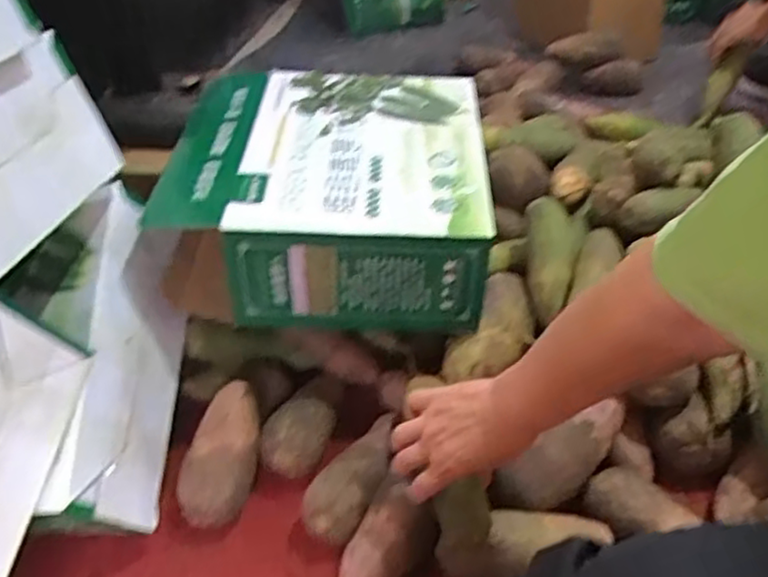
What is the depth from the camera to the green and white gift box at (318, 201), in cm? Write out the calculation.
Edge pixels: (141, 217), (495, 217)
Real size across the view ≈ 42.5 cm
Apparent size = 495 − 141 = 354 px
Focal length ≈ 700 px
Distance = focal length × real size ÷ apparent size = 700 × 42.5 ÷ 354 = 84.0 cm
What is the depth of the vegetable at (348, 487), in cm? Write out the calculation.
Edge pixels: (387, 413), (316, 538)
Real size across the view ≈ 15.5 cm
Apparent size = √((387 − 316)² + (538 − 413)²) = 144 px
Distance = focal length × real size ÷ apparent size = 700 × 15.5 ÷ 144 = 75.3 cm
